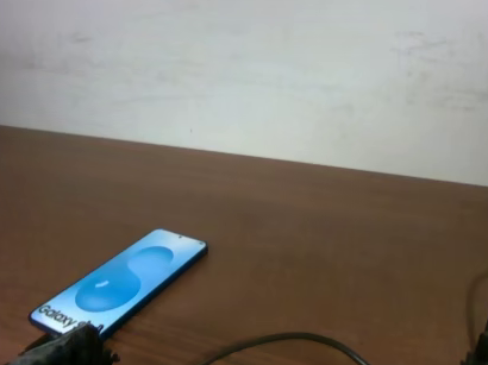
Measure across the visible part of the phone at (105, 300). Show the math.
Real span ~ 15.5 cm
Edge pixels: (53, 335), (196, 240)
Apparent span = sqrt((196 - 53)**2 + (335 - 240)**2) = 172 px
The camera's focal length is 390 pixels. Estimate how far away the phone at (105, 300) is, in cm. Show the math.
Distance from the camera = focal length * real span / apparent span = 390 * 15.5 / 172 = 35.1 cm
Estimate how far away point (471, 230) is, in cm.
47.5
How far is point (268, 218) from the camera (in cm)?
48.3
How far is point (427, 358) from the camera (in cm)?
30.2
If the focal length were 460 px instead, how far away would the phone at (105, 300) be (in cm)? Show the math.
Distance from the camera = focal length * real span / apparent span = 460 * 15.5 / 172 = 41.5 cm
